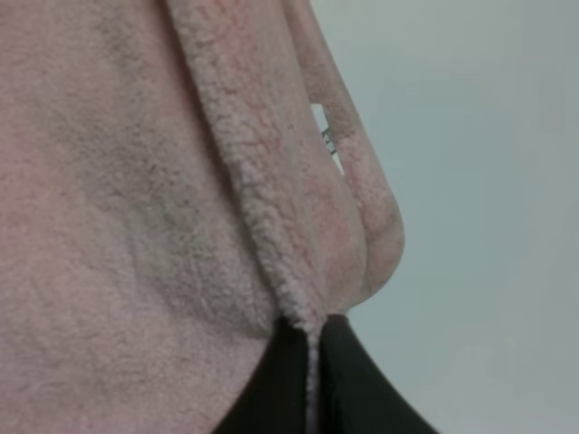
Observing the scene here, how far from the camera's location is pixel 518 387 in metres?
0.267

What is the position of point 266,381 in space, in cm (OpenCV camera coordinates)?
(-0.4, 2.5, 8.6)

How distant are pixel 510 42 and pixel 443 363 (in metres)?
0.149

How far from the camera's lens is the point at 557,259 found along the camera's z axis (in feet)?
0.880

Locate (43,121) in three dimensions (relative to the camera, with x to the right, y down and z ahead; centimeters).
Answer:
(-8.7, -3.4, 19.5)

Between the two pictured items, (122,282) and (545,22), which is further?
(545,22)

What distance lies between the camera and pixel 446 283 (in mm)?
251

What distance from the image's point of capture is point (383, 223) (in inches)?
9.03

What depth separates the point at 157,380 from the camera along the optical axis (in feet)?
0.665

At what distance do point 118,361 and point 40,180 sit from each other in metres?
0.071

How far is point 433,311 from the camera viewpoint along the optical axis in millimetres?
250

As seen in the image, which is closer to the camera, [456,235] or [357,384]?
[357,384]

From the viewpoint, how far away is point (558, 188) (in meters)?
0.266

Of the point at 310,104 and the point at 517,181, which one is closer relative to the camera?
the point at 310,104

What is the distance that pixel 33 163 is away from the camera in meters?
0.197

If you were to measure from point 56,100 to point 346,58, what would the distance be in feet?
0.373

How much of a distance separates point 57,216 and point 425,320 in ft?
0.524
